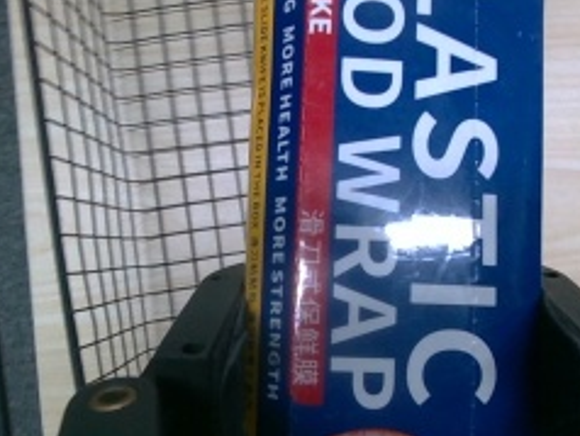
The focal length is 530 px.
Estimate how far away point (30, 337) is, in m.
0.86
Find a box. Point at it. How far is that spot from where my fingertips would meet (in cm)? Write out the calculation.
Where the fingertips would meet: at (374, 303), depth ≈ 11.4 cm
Box: at (396, 237), depth ≈ 8.1 cm
Forward = object depth - fingertip depth = 8.1 - 11.4 = -3.3 cm
Right of the fingertips ≈ 0.1 cm
Down from the fingertips ≈ -1.2 cm
Straight-line distance = sqrt(forward^2 + right^2 + down^2) = sqrt((-3.3)^2 + 0.1^2 + (-1.2)^2) = 3.5 cm
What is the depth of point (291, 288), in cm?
8.0
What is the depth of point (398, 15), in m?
0.08
